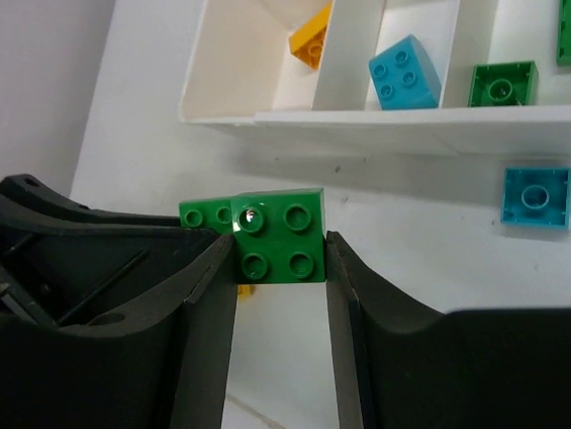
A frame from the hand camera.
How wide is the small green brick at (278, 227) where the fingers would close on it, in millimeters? 30
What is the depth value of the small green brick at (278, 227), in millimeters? 135
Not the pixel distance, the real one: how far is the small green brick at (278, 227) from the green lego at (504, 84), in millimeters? 173
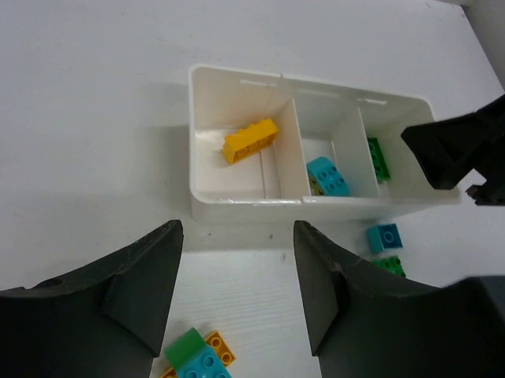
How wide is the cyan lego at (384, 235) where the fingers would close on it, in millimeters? 39
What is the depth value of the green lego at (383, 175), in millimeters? 424
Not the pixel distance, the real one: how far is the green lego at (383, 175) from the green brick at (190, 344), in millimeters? 323
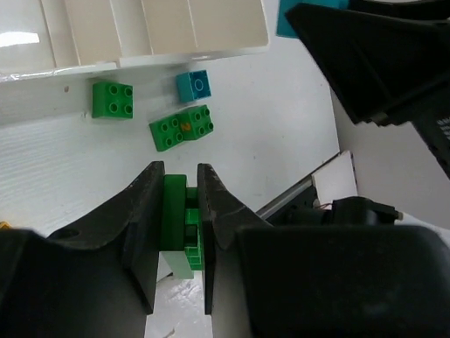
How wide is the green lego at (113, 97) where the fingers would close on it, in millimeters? 36
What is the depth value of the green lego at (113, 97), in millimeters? 306
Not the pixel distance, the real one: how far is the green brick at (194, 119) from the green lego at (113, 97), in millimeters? 94
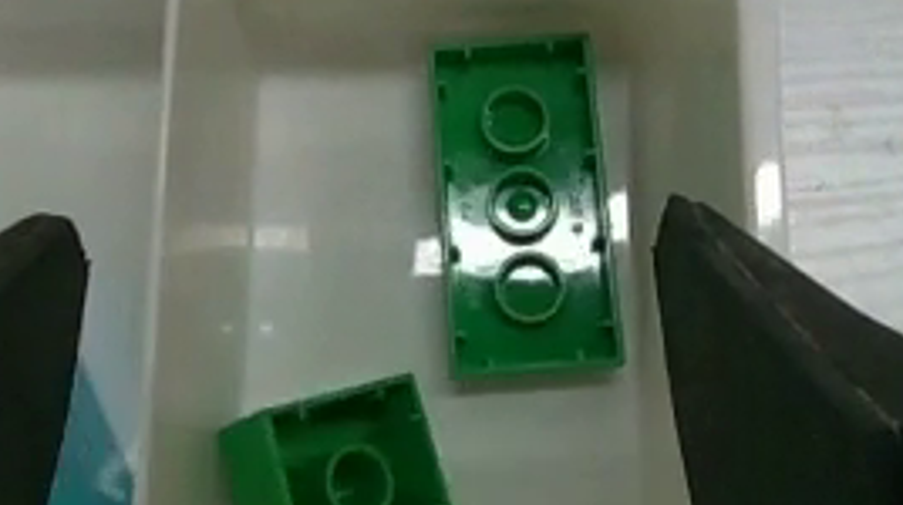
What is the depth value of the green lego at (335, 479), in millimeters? 230
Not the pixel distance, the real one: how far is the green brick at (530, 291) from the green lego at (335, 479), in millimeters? 50
